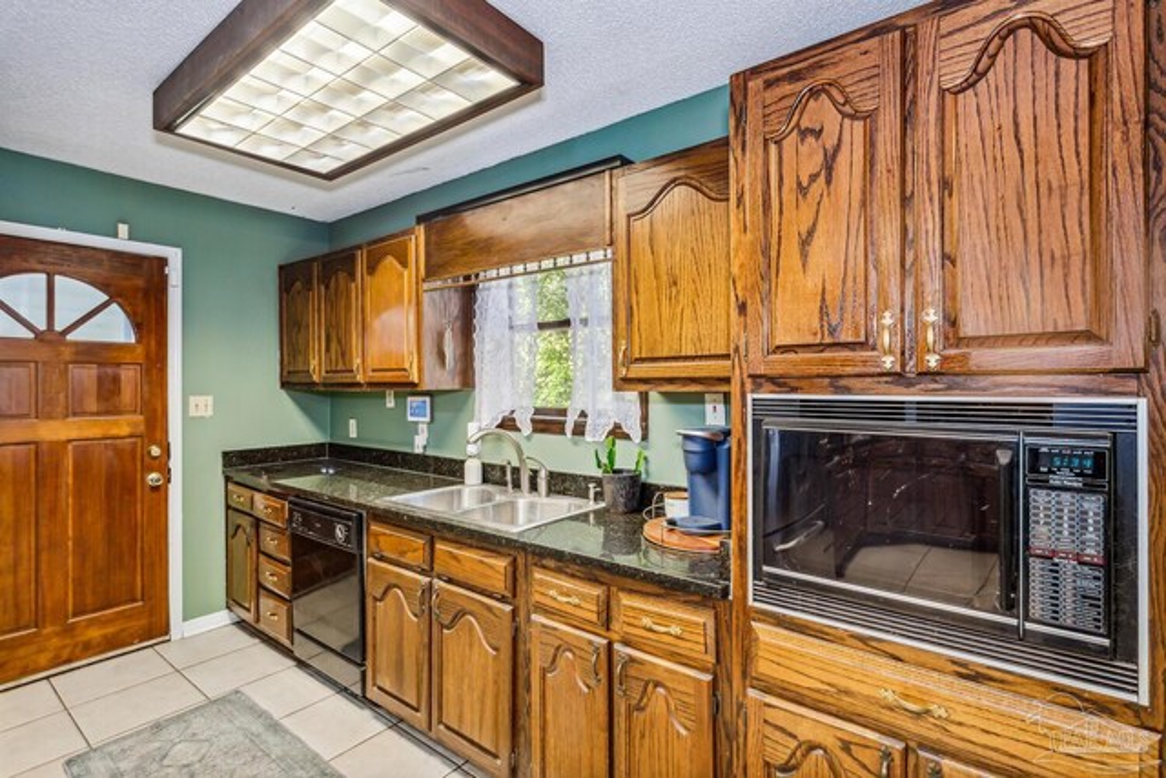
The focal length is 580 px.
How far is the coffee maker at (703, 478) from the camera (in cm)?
185.3
